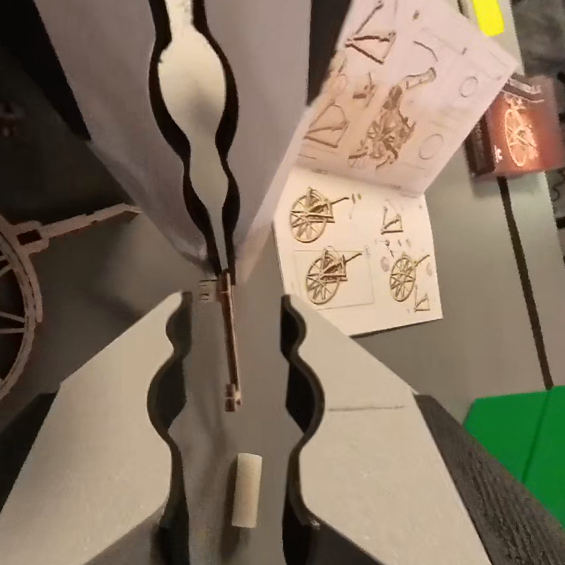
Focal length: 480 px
Q: What's the camera-distance offset of the surface at (240, 438) beyond the surface at (61, 315)?
A: By about 45 millimetres.
Q: What's the camera-distance offset of the surface at (22, 173) beyond the surface at (19, 46)?
A: By about 29 millimetres.
Q: What's the camera-distance offset of the surface at (560, 186) beyond the surface at (369, 155)?
A: By about 3499 millimetres.
